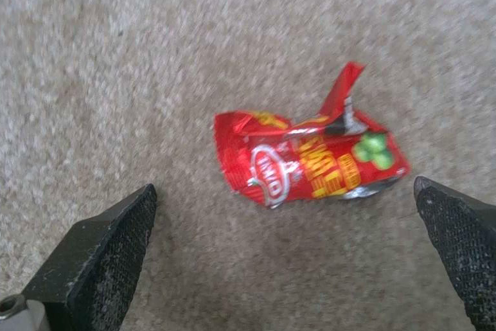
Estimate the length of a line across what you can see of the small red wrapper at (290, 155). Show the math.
Actual size ≈ 6.4 cm
Edge pixels: (227, 181), (376, 122)
Apparent size = √((376 - 227)² + (181 - 122)²) = 160 px
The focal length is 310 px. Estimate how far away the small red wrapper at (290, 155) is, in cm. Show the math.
Depth = focal length × actual size / apparent size = 310 × 6.4 / 160 = 12.4 cm
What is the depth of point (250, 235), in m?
0.128
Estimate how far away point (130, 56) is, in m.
0.135
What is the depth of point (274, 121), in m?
0.126
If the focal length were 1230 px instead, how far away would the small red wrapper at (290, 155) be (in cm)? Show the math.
Depth = focal length × actual size / apparent size = 1230 × 6.4 / 160 = 49.2 cm
